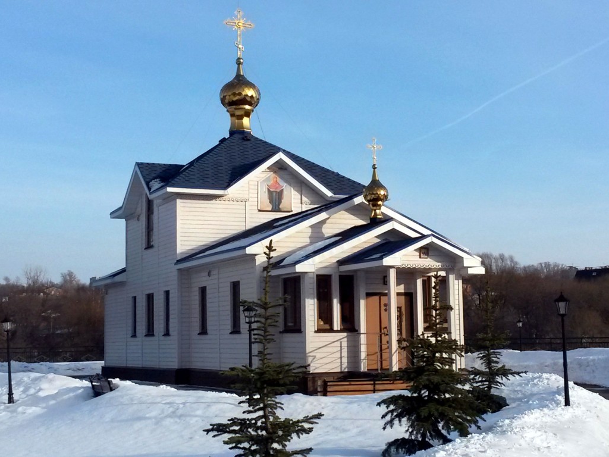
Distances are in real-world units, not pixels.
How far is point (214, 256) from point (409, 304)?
5449mm

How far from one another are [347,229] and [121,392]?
7.79 metres

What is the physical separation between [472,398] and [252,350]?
35.0 ft

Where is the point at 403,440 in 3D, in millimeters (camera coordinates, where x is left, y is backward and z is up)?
(-1439, -12196, -3081)

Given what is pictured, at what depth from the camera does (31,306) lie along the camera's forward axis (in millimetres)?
73557

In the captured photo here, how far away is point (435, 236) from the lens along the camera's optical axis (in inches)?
818

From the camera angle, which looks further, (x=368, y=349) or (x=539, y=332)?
(x=539, y=332)

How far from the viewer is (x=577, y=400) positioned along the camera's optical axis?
1544 centimetres

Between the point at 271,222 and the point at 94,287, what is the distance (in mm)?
9796

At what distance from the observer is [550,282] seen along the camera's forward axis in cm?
6834

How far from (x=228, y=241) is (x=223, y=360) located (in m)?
3.97

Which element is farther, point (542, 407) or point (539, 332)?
point (539, 332)

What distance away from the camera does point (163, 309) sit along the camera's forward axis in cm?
2694

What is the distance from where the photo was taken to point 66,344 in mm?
62276

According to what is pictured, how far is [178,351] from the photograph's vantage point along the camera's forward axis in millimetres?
25410

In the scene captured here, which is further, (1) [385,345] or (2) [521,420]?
(1) [385,345]

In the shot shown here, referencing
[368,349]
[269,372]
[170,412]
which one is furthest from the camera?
[368,349]

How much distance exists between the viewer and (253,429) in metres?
10.7

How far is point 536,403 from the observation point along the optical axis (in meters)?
15.4

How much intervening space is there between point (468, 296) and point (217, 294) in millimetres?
41659

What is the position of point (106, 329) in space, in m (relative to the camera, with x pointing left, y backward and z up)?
(7.69, -32.60, -3.91)

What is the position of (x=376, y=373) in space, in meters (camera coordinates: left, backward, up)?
(-1.75, -20.44, -3.53)

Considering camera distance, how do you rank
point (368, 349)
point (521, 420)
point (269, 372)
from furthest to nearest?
point (368, 349) > point (521, 420) > point (269, 372)
